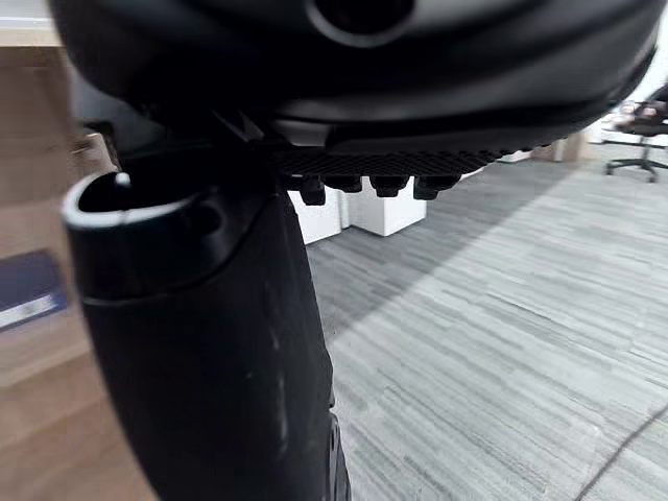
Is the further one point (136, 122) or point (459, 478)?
point (459, 478)

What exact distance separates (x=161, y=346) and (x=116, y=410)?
1.9cm

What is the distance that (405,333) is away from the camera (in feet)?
3.65

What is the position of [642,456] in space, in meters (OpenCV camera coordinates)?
(0.693, 0.465, 0.712)

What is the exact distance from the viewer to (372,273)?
58.31 inches

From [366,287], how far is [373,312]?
0.17 meters

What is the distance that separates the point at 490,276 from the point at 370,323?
0.62 meters

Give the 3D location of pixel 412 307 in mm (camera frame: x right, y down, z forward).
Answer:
(276, 203, 1241)

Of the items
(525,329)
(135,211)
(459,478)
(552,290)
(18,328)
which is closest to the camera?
(135,211)

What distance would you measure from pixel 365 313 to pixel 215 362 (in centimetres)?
119.5

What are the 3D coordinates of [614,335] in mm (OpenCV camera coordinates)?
(906, 266, 1052)

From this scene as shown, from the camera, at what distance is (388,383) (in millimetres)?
936

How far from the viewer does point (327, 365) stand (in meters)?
0.09

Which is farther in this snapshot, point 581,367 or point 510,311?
point 510,311

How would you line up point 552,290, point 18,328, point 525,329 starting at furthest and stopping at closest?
point 552,290, point 525,329, point 18,328

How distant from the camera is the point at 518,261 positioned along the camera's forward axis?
1.51m

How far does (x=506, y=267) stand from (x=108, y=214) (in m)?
1.63

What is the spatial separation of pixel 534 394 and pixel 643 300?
0.74 meters

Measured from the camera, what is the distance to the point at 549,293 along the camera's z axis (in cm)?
127.4

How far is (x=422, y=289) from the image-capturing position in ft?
4.40

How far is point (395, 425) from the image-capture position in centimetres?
82.4

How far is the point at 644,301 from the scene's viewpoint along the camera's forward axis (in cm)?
120.1

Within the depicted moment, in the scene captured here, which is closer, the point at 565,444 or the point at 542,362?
the point at 565,444
